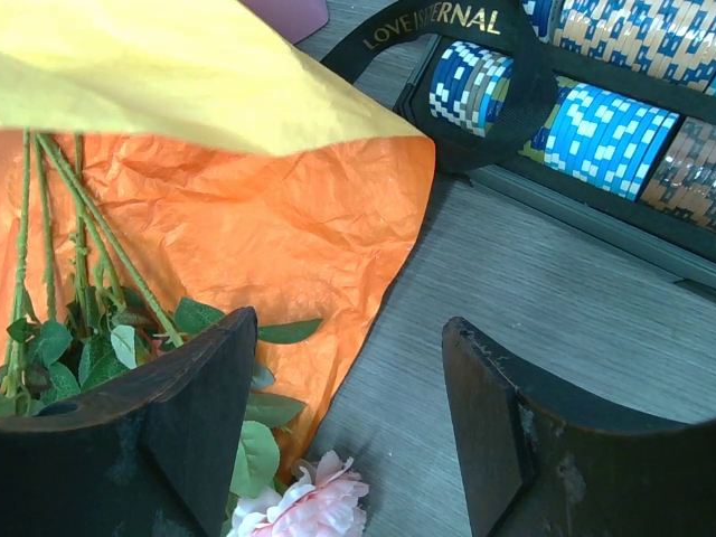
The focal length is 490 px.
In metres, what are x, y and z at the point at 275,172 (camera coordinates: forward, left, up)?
(0.304, 0.052, 0.060)

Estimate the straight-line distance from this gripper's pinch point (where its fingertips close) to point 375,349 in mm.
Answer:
147

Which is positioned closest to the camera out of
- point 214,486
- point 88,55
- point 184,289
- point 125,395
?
point 125,395

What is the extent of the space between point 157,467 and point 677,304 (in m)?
0.26

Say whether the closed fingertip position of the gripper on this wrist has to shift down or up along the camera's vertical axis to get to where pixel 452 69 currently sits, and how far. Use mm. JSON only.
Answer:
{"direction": "up", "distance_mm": 111}

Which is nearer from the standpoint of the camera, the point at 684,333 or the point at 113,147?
the point at 684,333

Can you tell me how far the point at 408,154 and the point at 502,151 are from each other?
67 mm

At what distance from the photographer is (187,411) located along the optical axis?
90 millimetres

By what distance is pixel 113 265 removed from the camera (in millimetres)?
353

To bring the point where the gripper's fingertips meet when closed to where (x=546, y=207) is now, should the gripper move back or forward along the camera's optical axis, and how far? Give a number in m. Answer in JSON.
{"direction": "forward", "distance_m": 0.083}

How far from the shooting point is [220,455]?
0.368ft

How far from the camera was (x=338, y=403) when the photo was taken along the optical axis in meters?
0.29

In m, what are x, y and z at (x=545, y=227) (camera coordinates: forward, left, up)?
(0.268, -0.104, 0.023)

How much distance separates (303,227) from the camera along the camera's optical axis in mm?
307

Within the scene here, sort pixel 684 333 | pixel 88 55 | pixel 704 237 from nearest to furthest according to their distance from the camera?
1. pixel 704 237
2. pixel 88 55
3. pixel 684 333

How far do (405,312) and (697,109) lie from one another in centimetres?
17.1

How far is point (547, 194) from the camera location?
0.726 feet

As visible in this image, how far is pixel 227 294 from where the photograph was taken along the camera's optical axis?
32.5 cm

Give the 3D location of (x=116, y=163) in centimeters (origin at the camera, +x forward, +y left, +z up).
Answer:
(37.1, 18.6, 8.1)

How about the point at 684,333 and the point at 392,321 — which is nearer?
the point at 684,333

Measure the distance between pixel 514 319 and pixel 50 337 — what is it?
0.30 metres

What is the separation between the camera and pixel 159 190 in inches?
13.71

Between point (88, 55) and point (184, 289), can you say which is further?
point (184, 289)

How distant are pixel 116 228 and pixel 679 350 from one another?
369 mm

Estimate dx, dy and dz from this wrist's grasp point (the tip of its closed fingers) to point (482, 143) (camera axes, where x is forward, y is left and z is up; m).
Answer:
(0.062, -0.058, 0.072)

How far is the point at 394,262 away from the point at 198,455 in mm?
198

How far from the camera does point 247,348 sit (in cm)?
13.9
